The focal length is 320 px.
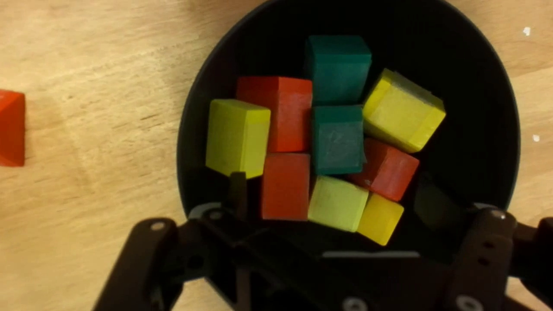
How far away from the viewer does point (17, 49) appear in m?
0.19

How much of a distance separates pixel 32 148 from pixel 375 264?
8.45 inches

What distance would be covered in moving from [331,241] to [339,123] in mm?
88

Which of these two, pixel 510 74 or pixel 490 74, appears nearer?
pixel 490 74

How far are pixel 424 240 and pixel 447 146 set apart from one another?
6.1cm

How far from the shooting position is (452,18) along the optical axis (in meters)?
0.15

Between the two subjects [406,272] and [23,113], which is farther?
[23,113]

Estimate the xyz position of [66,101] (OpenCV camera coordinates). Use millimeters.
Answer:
(-131, -35, 197)

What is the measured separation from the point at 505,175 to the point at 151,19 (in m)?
0.22

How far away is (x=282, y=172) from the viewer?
0.573 feet

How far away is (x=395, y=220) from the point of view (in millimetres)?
195

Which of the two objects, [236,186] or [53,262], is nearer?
[236,186]

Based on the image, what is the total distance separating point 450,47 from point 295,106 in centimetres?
8.9

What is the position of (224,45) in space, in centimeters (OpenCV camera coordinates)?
(-2.4, -5.0, 14.3)

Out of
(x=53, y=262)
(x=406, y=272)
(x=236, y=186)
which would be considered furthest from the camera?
(x=53, y=262)

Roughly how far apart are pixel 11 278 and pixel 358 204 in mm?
232

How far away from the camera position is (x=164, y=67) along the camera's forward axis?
0.20 metres

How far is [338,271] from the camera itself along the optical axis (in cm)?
8.4

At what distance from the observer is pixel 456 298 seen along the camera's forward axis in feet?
0.23

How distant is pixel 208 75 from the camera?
0.489ft

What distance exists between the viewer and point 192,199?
15.5 centimetres

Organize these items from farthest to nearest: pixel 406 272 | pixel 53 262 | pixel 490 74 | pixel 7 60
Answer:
pixel 53 262 > pixel 7 60 > pixel 490 74 > pixel 406 272

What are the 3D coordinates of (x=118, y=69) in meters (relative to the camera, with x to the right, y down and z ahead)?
(-0.099, -0.055, 0.197)
